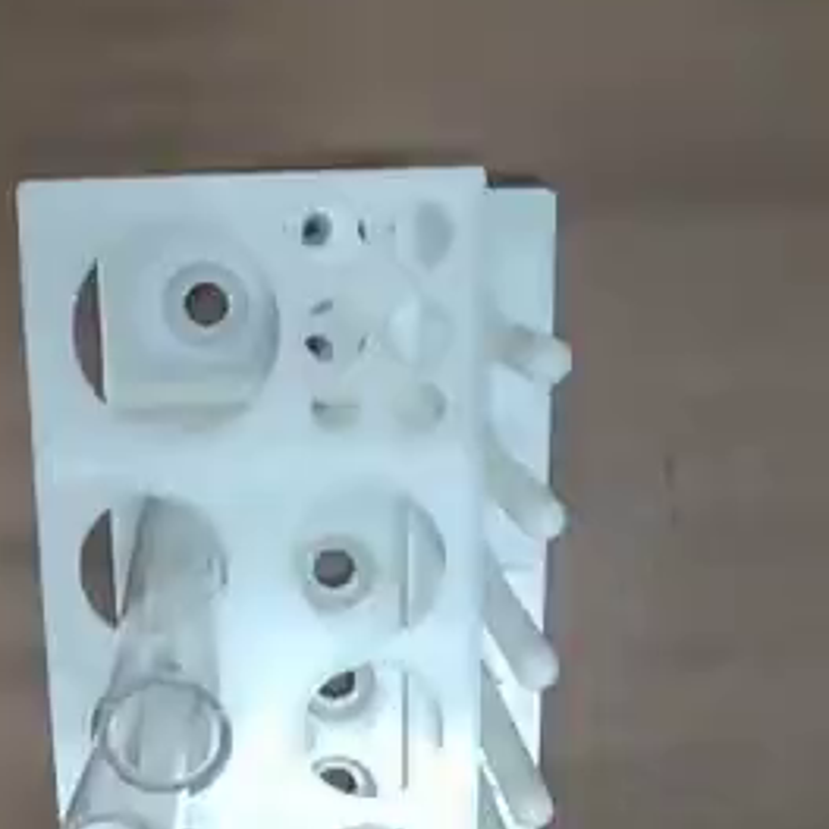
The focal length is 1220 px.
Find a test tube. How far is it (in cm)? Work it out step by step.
Pixel: (158, 720)
Edges: (98, 705), (227, 735)
Apparent size = √((227 − 98)² + (735 − 705)²) = 132 px
True size ≈ 2.1 cm
Depth = focal length × true size / apparent size = 1220 × 2.1 / 132 = 19.4 cm
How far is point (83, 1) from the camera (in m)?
0.256
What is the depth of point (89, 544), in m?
0.281
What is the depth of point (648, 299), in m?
0.269
